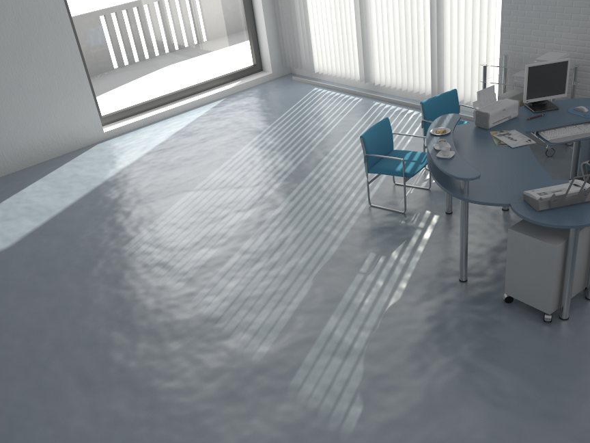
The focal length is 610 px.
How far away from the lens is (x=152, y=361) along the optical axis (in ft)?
14.0

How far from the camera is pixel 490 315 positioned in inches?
167

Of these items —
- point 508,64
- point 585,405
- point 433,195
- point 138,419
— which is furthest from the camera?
point 508,64

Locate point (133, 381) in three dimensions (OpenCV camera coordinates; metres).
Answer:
(-1.11, 1.10, 4.10)

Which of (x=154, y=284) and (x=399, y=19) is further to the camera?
(x=399, y=19)

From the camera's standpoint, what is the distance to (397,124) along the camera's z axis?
7561mm

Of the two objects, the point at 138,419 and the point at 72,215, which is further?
the point at 72,215

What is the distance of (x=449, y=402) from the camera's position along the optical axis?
11.8 ft

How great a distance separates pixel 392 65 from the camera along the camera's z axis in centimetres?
816

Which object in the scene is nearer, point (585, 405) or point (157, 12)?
point (585, 405)

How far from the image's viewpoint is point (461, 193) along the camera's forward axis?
13.9 ft

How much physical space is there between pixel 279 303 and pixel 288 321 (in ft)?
0.81

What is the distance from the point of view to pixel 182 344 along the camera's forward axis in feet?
14.3

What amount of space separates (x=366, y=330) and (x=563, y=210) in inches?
59.2

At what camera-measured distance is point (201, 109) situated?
30.1 ft

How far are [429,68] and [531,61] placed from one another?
5.44 feet

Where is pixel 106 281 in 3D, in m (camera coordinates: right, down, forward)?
(-1.65, 0.52, 5.26)

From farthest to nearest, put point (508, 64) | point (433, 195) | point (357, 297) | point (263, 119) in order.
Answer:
point (263, 119) → point (508, 64) → point (433, 195) → point (357, 297)

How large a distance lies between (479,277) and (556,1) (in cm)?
312

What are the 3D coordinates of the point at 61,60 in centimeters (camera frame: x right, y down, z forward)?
(-305, -209, 786)

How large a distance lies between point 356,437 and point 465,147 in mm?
2532

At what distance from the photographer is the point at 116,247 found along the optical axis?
5768 millimetres

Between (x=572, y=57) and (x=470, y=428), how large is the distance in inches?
167
